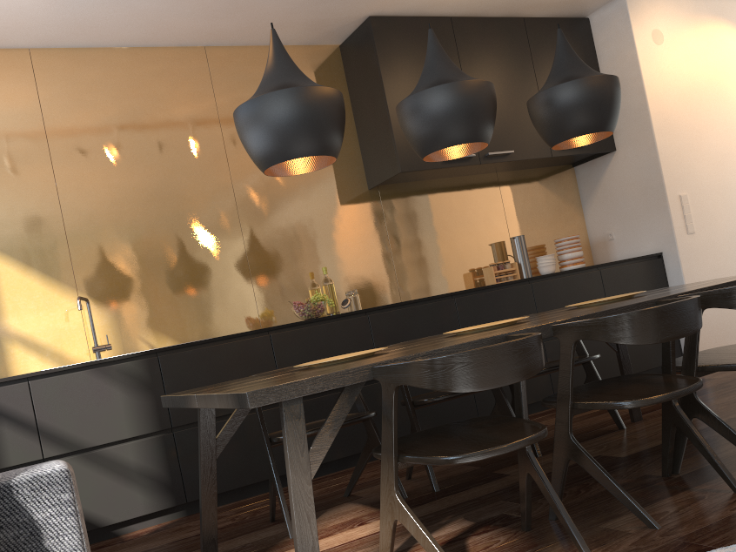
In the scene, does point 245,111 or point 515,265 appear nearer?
point 245,111

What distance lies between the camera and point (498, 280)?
5719mm

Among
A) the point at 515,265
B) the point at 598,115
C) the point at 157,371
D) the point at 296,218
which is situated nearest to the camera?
the point at 598,115

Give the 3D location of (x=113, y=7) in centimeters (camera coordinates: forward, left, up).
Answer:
(433, 141, 148)

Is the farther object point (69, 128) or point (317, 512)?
point (69, 128)

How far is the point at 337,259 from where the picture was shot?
532 centimetres

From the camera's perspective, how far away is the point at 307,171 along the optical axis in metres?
2.99

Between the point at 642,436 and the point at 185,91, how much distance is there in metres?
3.43

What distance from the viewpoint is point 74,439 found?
3733mm

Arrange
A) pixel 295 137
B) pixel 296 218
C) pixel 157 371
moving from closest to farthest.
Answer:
1. pixel 295 137
2. pixel 157 371
3. pixel 296 218

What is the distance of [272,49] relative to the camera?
2.85 metres

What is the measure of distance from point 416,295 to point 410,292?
2.1 inches

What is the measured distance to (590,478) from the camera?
10.2 ft

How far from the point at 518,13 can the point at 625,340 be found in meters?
3.94

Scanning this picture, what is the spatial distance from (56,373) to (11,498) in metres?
2.59

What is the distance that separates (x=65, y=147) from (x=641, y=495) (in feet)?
12.1

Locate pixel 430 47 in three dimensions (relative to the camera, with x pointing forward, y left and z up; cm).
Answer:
(319, -25, 93)

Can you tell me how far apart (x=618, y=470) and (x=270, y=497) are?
1.48m

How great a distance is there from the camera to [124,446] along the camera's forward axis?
383 cm

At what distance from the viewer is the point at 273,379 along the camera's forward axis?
2.49m

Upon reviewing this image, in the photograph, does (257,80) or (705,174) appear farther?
(705,174)

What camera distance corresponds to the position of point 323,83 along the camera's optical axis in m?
5.48

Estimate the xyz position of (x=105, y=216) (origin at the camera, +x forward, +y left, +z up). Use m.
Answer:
(4.66, 1.58, 0.36)
